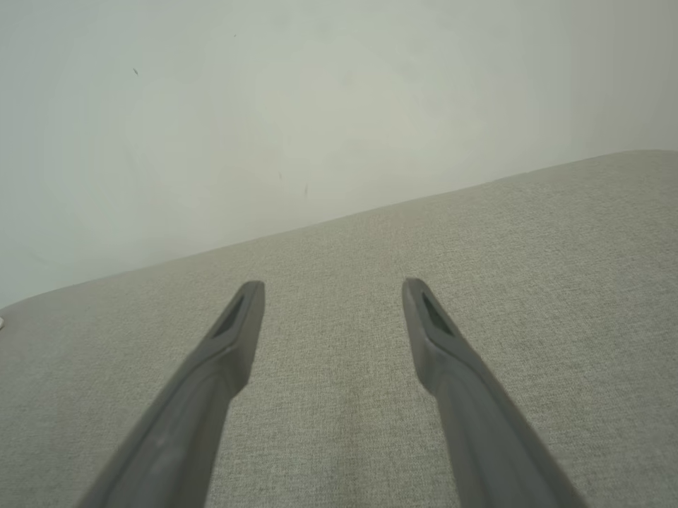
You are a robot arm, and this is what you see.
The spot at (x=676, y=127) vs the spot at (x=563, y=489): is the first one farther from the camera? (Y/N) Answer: Y.
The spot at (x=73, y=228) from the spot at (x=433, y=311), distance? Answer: The actual distance between the spot at (x=73, y=228) and the spot at (x=433, y=311) is close to 79.8 centimetres.
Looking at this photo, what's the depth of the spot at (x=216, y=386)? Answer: Seen from the camera, the spot at (x=216, y=386) lies at a depth of 7.5 centimetres.
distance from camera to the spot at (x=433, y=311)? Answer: The distance from the camera to the spot at (x=433, y=311) is 9.4 centimetres.
